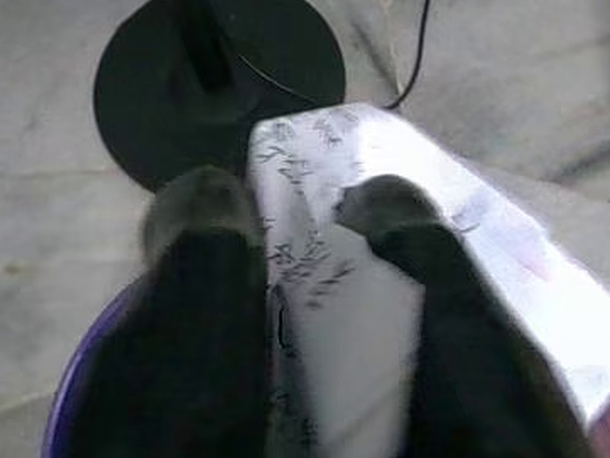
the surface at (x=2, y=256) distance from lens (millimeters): 729
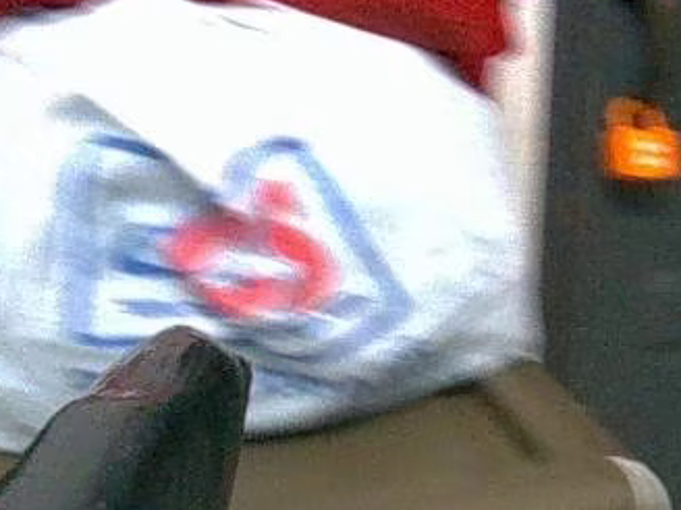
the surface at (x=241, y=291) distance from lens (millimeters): 409
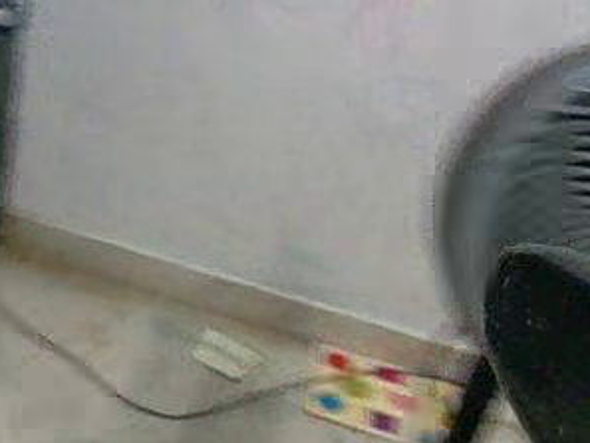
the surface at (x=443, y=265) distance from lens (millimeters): 576
